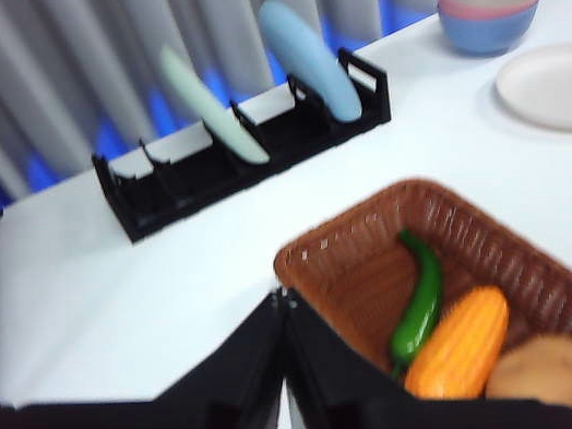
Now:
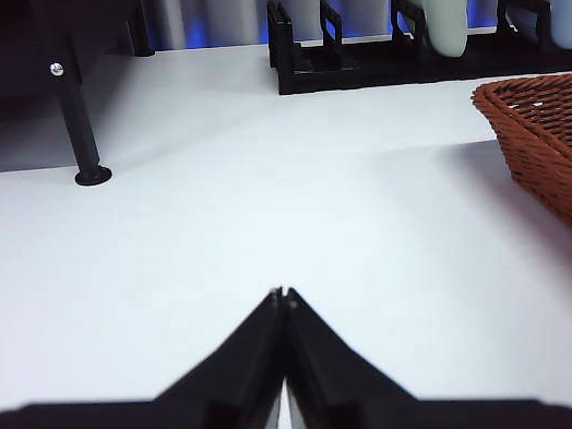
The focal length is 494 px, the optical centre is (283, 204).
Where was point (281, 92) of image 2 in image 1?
[131, 239]
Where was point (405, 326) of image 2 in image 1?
out of view
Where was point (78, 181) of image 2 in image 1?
out of view
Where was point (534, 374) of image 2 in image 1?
out of view
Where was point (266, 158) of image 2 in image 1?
[135, 338]
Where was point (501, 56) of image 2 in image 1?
[301, 143]
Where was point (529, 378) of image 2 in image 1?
out of view
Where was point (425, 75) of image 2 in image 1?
[246, 181]
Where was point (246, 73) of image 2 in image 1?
[96, 217]
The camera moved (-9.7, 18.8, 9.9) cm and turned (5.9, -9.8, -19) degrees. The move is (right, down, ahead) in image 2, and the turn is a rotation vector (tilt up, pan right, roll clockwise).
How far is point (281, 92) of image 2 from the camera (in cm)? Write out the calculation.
Match in image 1: (131, 239)
Lens distortion: small
Corrected for the turn = (131, 239) rotated by (-5.9, 9.8, 19) degrees = (206, 251)
Disparity in y = 251 - 92 = 159 px
Pixels from centre = 251 - 204 = 47 px
Depth = (focal length * move down - pixels from centre * move ahead) / disparity = (494 * 18.8 - 47 * 9.9) / 159 = (9287.2 - 465.3) / 159 = 8821.9 / 159 = 55.5 cm
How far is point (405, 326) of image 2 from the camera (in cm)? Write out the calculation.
Match in image 1: out of view, so can't triangulate
Estimated depth ~ 26.1 cm
